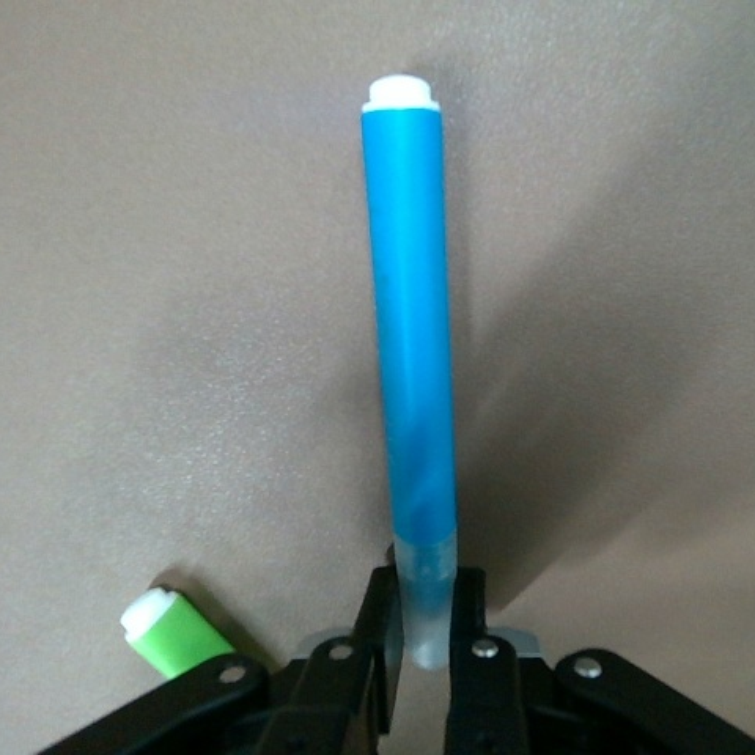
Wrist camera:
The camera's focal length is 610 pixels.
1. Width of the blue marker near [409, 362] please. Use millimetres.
15
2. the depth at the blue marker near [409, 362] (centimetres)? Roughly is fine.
12
